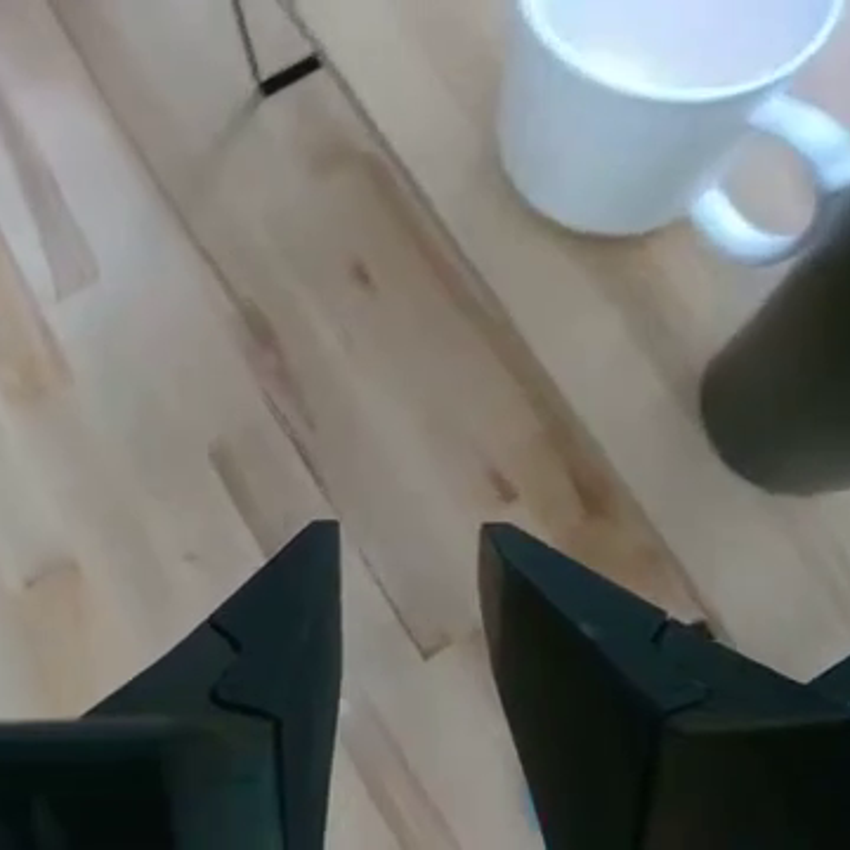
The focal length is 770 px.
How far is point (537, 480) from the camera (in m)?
0.410
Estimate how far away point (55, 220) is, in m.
0.475
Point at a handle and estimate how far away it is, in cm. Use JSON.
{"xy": [787, 116], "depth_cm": 20.2}
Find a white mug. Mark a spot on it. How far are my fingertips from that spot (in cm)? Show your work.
Where the fingertips would meet: at (433, 555), depth ≈ 10.9 cm
White mug: at (629, 83), depth ≈ 19.8 cm
Ahead = object depth − fingertip depth = 19.8 − 10.9 = 8.9 cm
Right of the fingertips ≈ 6.0 cm
Down from the fingertips ≈ -10.7 cm
Total distance = √(ahead² + right² + down²) = √(8.9² + 6.0² + (-10.7)²) = 15.2 cm
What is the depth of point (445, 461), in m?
0.416
